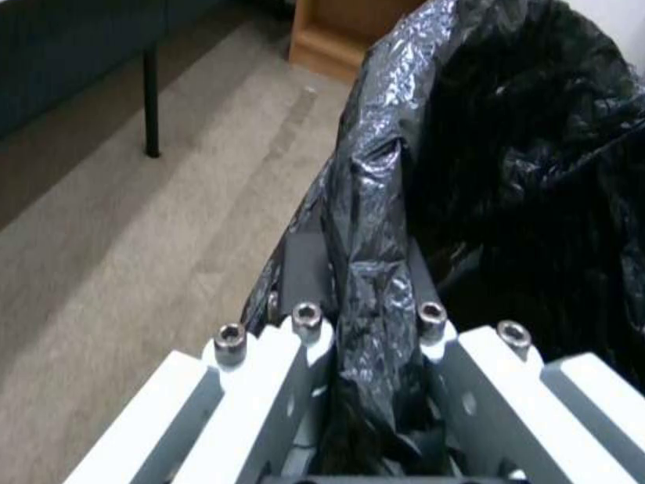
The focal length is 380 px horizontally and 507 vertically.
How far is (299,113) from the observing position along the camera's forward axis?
1056mm

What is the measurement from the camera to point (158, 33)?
63.7 cm

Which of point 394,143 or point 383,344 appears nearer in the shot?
point 383,344

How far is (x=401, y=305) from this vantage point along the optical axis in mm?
95

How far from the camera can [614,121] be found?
186 mm

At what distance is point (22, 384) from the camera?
1.439 ft

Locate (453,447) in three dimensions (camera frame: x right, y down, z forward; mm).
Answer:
(30, 36, 90)

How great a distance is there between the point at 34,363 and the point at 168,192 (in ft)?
1.070

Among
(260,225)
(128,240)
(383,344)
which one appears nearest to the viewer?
(383,344)

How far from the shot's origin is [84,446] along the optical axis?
0.417 meters

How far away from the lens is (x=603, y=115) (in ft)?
0.608

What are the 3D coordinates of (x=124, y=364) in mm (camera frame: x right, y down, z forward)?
(-257, 119, 487)

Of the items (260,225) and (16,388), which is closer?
(16,388)

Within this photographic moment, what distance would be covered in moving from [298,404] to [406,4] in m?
1.502

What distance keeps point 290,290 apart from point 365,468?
3.9cm

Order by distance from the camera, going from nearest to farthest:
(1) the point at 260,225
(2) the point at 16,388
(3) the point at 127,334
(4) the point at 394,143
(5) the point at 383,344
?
1. (5) the point at 383,344
2. (4) the point at 394,143
3. (2) the point at 16,388
4. (3) the point at 127,334
5. (1) the point at 260,225

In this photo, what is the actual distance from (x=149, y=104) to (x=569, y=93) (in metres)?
0.727

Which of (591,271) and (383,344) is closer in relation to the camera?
(383,344)

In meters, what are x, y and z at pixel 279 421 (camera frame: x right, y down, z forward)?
(-0.009, 0.027, 0.078)

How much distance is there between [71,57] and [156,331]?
0.940 ft

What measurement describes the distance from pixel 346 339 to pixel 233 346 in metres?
0.027

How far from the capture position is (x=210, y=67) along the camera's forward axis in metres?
1.099

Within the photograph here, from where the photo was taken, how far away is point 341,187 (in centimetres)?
11.1
